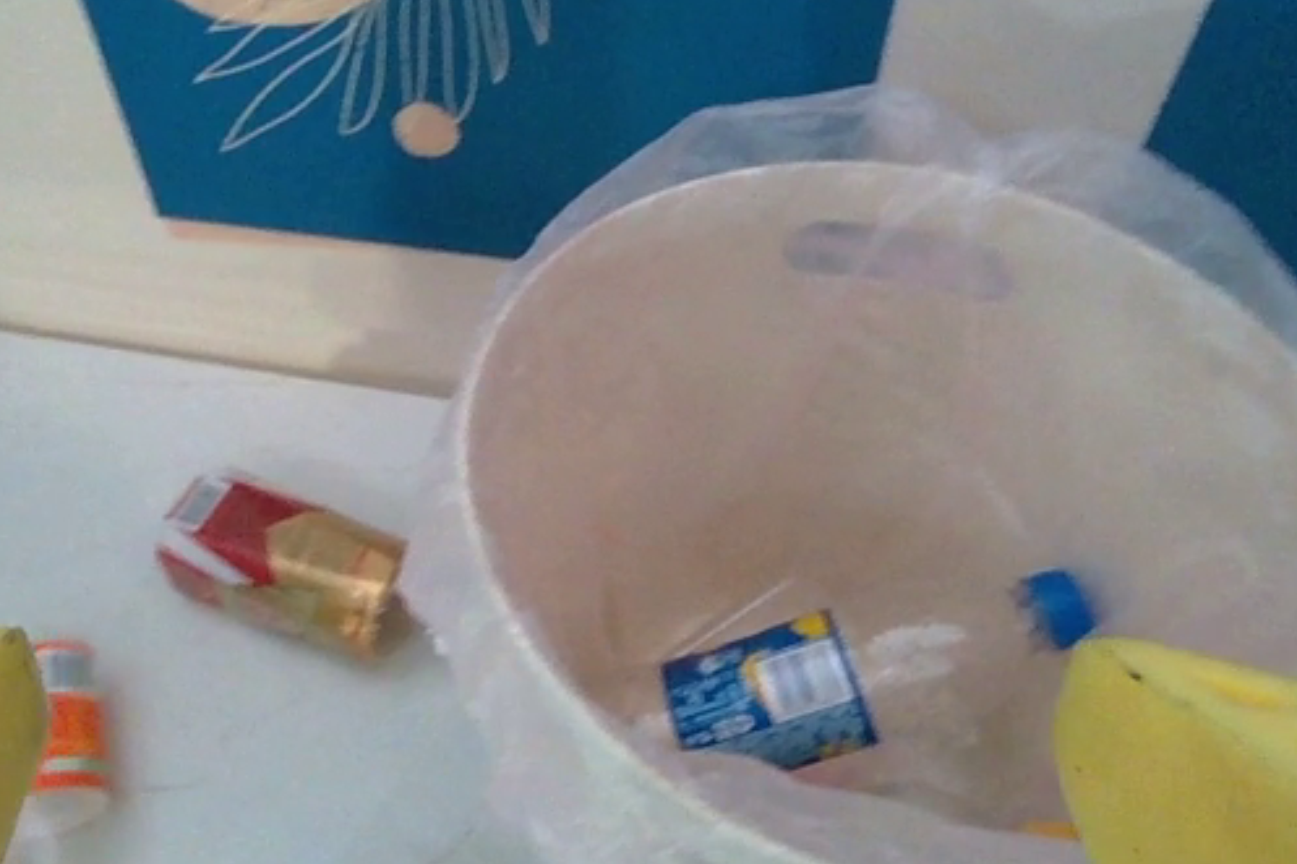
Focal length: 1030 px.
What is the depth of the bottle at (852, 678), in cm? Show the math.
True span ≈ 14.9 cm
Endpoints: (665, 700), (1031, 658)
Span in pixels = √((1031 − 665)² + (700 − 658)²) = 368 px
Distance from the camera = focal length × true span ÷ span in pixels = 1030 × 14.9 ÷ 368 = 41.7 cm
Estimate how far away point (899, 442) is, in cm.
45.7
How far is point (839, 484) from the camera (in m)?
0.486
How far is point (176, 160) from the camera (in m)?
0.616
